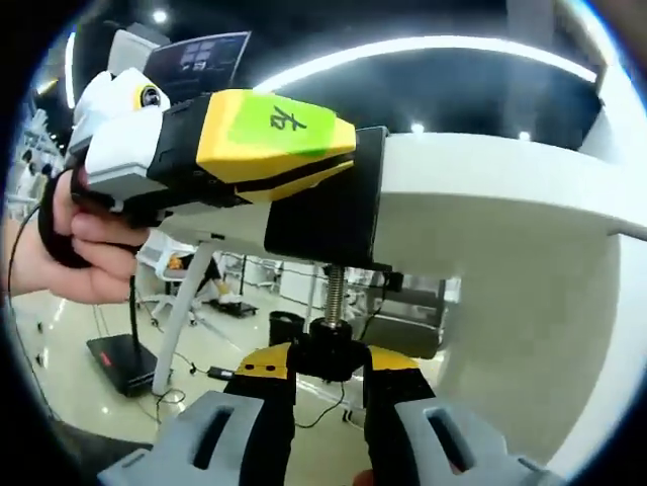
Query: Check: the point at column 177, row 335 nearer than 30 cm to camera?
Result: No.
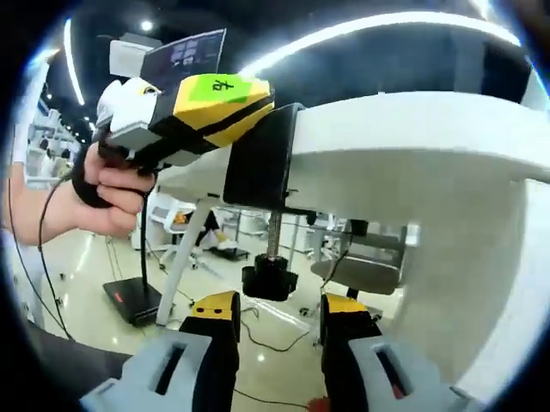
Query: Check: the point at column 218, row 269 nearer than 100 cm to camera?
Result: No.
